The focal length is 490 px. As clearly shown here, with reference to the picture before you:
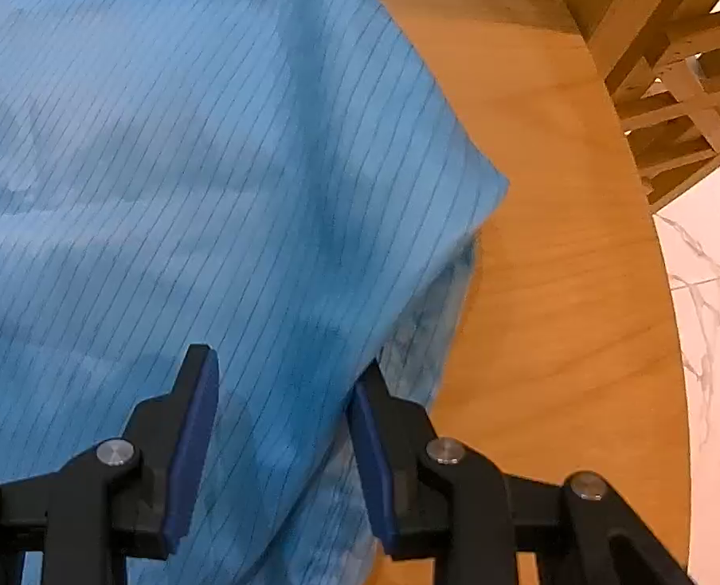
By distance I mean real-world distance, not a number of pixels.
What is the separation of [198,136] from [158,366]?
0.063 m

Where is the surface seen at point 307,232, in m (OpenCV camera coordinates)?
(-0.013, -0.015, 0.122)

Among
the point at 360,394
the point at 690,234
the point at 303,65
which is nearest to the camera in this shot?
the point at 360,394

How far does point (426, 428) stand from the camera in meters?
0.089

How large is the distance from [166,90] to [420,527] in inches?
5.12

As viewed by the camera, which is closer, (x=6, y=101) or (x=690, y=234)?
(x=6, y=101)

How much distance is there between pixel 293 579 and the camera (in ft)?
0.339

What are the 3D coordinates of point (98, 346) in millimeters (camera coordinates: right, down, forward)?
(-65, 15, 111)

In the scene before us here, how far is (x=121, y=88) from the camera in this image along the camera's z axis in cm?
12.7

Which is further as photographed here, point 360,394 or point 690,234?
point 690,234

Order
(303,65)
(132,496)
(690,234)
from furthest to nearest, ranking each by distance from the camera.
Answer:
(690,234)
(303,65)
(132,496)

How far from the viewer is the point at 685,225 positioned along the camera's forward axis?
0.702 m

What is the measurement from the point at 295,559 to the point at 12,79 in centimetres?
18.1

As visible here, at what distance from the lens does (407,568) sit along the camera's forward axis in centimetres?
12.0

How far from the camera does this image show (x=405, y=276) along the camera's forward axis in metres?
0.108

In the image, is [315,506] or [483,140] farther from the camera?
[483,140]

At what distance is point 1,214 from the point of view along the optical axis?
0.113 metres

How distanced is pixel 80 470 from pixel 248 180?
8.5cm

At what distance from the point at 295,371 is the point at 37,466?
0.243 feet

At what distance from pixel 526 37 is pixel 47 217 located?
0.185 metres

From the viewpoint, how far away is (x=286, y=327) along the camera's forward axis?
0.117 meters

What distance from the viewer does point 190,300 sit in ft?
0.382

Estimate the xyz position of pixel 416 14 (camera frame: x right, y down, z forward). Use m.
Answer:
(0.025, -0.105, 0.167)
